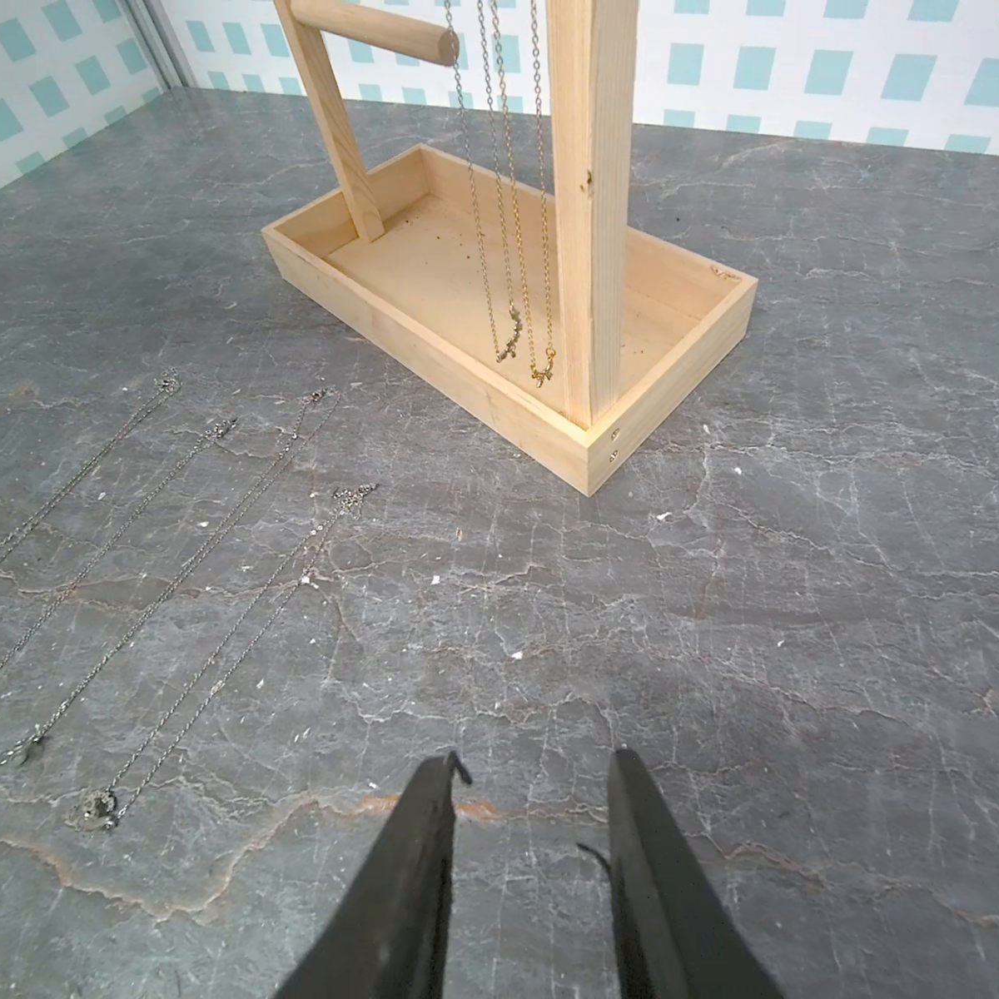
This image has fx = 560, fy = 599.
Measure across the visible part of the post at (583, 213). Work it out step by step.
Physical size ≈ 2.7 cm
Opposite edges: (556, 213), (627, 213)
Size in the image = 627 − 556 = 71 px
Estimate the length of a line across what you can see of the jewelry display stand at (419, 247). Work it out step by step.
Physical size ≈ 28.5 cm
Opposite edges: (268, 247), (678, 247)
Size in the image = 678 − 268 = 410 px
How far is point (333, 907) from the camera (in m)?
0.194
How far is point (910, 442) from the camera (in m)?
0.291
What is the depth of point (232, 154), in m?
0.580
